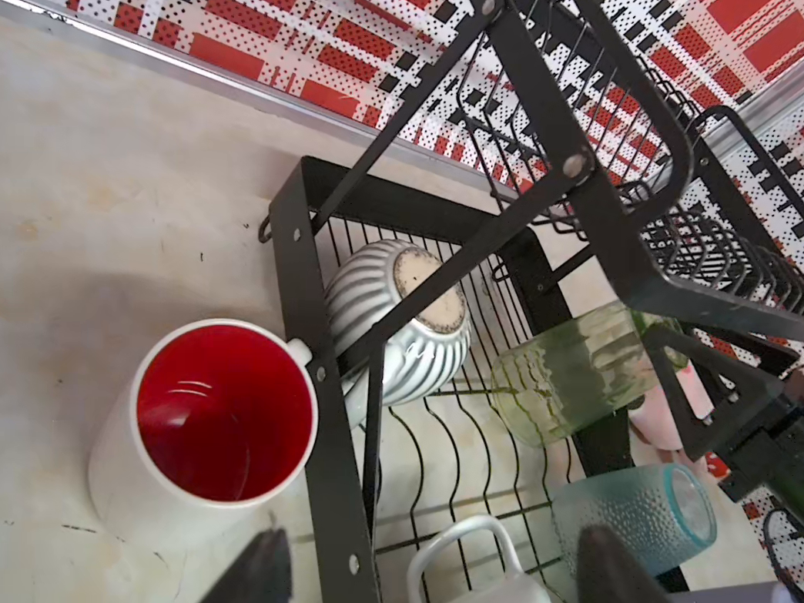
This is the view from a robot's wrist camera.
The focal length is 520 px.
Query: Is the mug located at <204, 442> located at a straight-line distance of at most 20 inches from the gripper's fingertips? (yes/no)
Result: yes
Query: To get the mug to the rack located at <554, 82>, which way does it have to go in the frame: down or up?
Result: up
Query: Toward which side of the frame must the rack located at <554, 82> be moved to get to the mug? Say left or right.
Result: left
